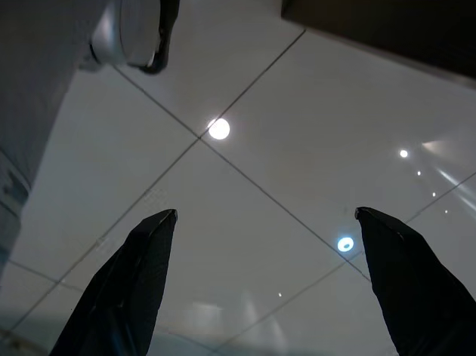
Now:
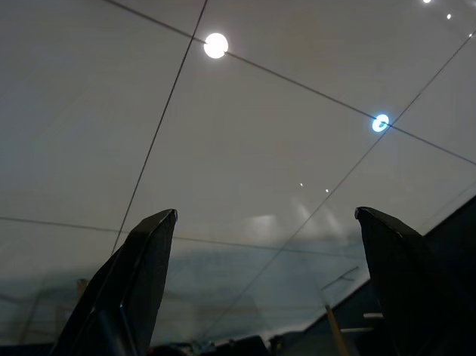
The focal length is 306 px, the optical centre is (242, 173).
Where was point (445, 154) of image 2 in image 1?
hidden
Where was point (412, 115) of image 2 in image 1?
hidden
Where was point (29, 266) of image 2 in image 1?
out of view
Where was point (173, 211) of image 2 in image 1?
on the gripper
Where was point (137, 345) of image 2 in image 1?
on the gripper
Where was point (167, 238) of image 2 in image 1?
on the gripper
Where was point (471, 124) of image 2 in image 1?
hidden
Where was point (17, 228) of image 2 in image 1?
out of view
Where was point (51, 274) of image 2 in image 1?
out of view
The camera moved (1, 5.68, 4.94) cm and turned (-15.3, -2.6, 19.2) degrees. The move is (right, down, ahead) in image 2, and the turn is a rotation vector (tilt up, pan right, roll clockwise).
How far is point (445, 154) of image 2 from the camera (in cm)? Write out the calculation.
In image 1: hidden, so can't triangulate
Depth by eye ≈ 101.4 cm
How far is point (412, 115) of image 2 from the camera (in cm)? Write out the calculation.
In image 1: hidden, so can't triangulate
Depth by eye ≈ 85.7 cm
